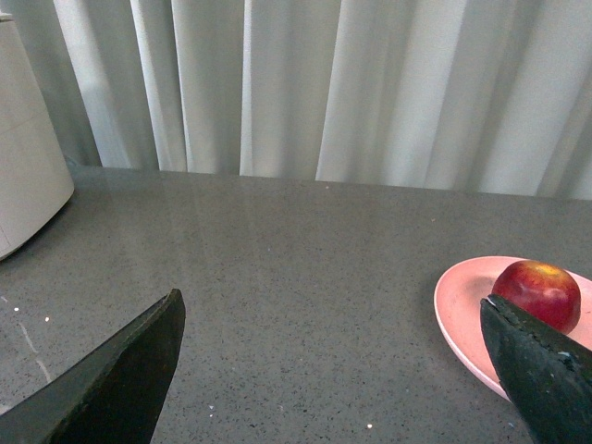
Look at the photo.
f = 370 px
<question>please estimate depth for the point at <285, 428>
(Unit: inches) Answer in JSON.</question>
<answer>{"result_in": 12.3}</answer>
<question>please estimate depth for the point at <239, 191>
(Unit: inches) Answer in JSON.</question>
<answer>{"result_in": 27.5}</answer>
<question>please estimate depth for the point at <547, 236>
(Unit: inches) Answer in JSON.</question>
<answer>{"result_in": 22.2}</answer>
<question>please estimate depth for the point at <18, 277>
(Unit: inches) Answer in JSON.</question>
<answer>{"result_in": 19.1}</answer>
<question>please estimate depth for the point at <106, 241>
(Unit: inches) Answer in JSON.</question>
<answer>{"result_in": 21.9}</answer>
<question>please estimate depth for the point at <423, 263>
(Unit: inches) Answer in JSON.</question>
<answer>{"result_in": 20.0}</answer>
